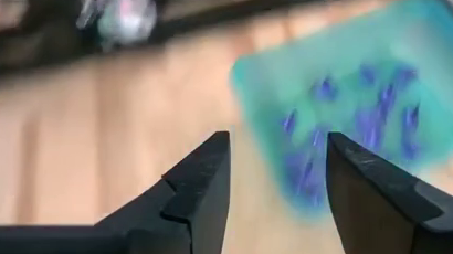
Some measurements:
Compared with the fingertips, the teal bin at (386, 105) sits off to the side by 108 millimeters right.
The approach depth from the fingertips to the teal bin at (386, 105) is about 199 millimeters.
